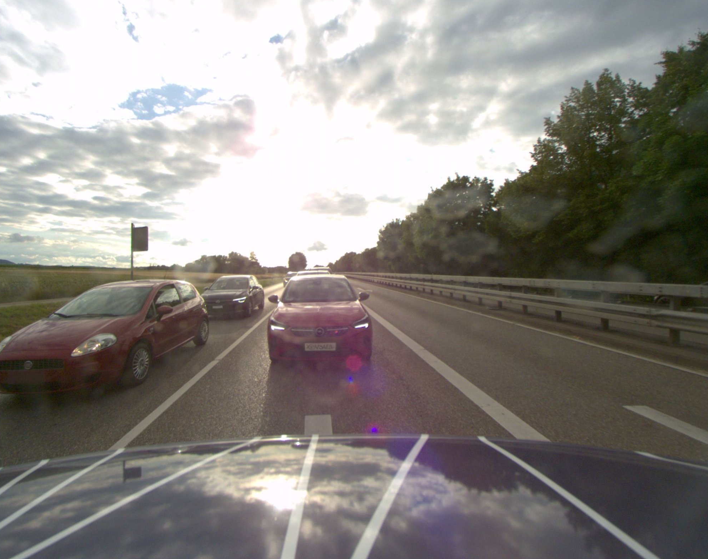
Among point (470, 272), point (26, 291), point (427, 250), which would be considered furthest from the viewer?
point (427, 250)

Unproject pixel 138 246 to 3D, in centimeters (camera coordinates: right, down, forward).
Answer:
(-897, -133, 1234)

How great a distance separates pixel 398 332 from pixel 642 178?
58.6 feet

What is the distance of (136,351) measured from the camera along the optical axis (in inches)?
163

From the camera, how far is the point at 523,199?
24543 millimetres

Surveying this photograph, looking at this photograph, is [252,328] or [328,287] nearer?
[328,287]

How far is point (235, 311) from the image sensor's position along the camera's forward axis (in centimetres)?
1007

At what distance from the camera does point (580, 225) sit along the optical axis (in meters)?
22.8

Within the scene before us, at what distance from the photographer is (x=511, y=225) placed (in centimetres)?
2927

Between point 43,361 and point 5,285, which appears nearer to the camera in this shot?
point 43,361

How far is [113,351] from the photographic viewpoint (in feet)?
12.5

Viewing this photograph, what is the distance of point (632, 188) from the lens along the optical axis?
17.7 meters

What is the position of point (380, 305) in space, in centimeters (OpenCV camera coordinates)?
(102, 117, 1453)

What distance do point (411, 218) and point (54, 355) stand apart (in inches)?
2311

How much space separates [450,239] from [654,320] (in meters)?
34.5

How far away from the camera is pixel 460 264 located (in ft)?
141

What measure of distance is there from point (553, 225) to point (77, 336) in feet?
90.0

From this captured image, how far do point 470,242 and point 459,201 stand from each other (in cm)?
545

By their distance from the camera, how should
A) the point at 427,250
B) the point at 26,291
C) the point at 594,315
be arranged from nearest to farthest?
the point at 594,315 → the point at 26,291 → the point at 427,250

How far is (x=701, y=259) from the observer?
1750 cm

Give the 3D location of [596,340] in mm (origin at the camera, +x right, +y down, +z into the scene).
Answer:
(4816, 1228, 7241)

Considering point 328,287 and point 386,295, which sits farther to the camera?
point 386,295

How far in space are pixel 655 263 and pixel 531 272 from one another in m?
11.8
